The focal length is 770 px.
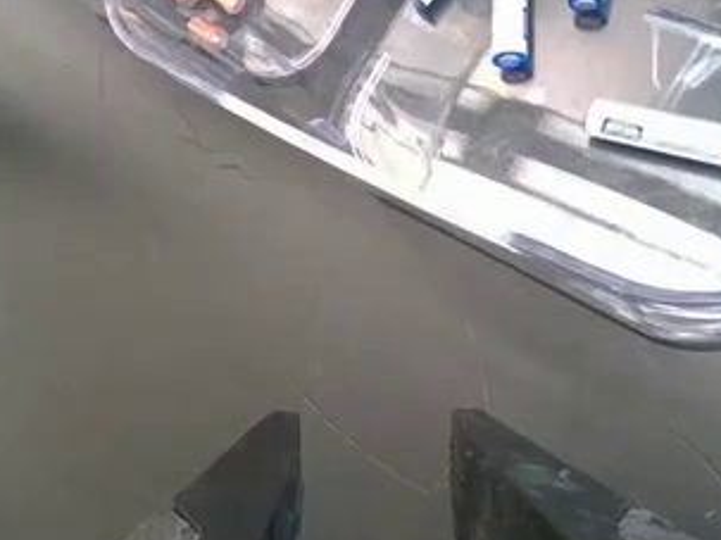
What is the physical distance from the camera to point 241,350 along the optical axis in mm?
268

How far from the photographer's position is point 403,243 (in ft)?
0.830

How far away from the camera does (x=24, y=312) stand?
0.316 m

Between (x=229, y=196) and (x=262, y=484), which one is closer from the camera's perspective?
(x=262, y=484)

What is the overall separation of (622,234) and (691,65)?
0.051 meters

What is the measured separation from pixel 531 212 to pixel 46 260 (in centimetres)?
20.1

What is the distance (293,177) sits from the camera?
0.277m

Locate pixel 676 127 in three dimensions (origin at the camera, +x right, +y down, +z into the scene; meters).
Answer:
(0.084, -0.038, 0.216)

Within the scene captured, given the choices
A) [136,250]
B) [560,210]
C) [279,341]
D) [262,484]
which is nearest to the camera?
[262,484]

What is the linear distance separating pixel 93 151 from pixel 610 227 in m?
0.210

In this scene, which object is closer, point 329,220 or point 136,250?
point 329,220

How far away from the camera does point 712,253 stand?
0.698ft

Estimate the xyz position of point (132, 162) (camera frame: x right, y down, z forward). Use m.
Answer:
(-0.093, -0.043, 0.311)

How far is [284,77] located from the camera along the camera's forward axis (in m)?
0.287

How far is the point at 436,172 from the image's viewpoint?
25.2cm

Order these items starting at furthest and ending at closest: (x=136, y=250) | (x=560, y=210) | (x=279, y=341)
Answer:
1. (x=136, y=250)
2. (x=279, y=341)
3. (x=560, y=210)

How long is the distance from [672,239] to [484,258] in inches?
2.06

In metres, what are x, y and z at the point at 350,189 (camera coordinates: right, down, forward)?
(-0.004, -0.027, 0.266)

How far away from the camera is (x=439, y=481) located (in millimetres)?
229

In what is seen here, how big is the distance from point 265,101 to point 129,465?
14.3 centimetres

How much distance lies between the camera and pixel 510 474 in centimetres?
8.5

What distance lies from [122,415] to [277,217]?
94mm
